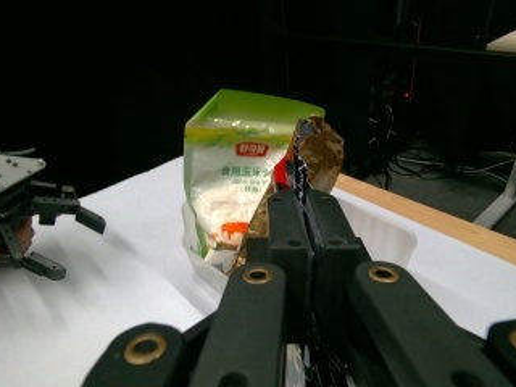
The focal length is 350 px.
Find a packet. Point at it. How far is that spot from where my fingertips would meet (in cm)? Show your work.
Where the fingertips would meet: at (297, 213), depth: about 11.2 cm
Packet: at (241, 128), depth: about 38.6 cm
Ahead = object depth - fingertip depth = 38.6 - 11.2 = 27.4 cm
Right of the fingertips: about -4.1 cm
Down from the fingertips: about -7.8 cm
Distance = sqrt(ahead^2 + right^2 + down^2) = sqrt(27.4^2 + (-4.1)^2 + (-7.8)^2) = 28.8 cm
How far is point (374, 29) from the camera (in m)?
1.446
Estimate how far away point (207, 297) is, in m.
0.401
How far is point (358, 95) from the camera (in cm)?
161.3
